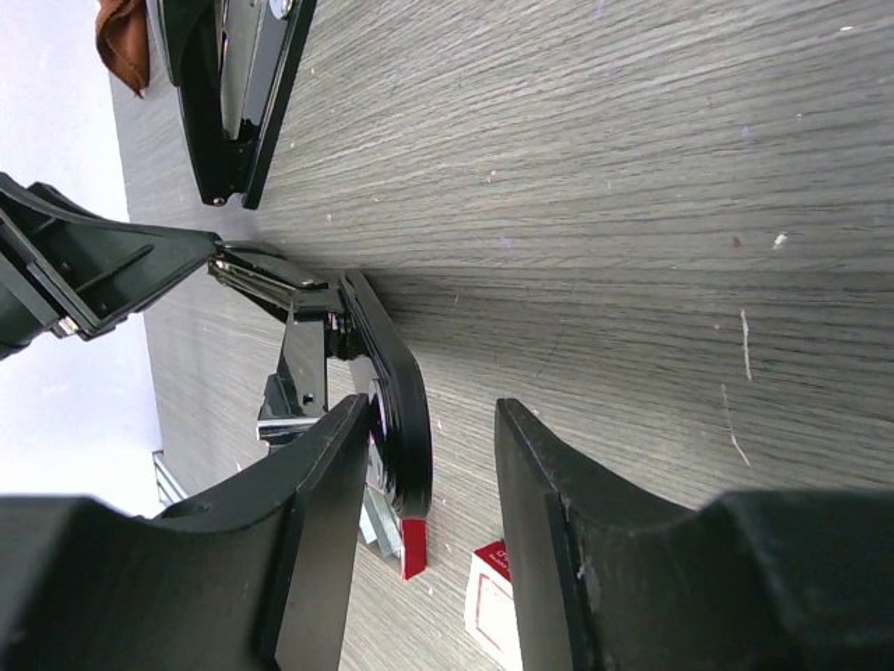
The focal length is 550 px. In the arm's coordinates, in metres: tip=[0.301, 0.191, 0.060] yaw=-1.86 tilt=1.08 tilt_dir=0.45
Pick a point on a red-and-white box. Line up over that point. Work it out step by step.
Red-and-white box: pixel (492, 625)
Spot straight below the gripper: (431, 407)
Offset right in the image ≈ -0.014 m (measured in the arm's xy plane; from this camera angle, the point appears right of the landing spot)
Offset up in the image ≈ -0.093 m
Image right, in the arm's axes = (cos(yaw), sin(yaw)) = (cos(-1.86), sin(-1.86)) = (-0.285, -0.958)
Image up, in the arm's axes = (-sin(yaw), cos(yaw)) = (0.958, -0.285)
Move = offset right × image right + offset up × image up = -0.014 × (-0.285, -0.958) + (-0.093) × (0.958, -0.285) = (-0.085, 0.040) m
Target = tip + move = (0.301, 0.191) + (-0.085, 0.040) = (0.216, 0.231) m
Distance to move = √((-0.085)² + 0.040²) = 0.094 m
Lined up before moving (within 0.02 m)? 0.094 ≥ 0.02, so no
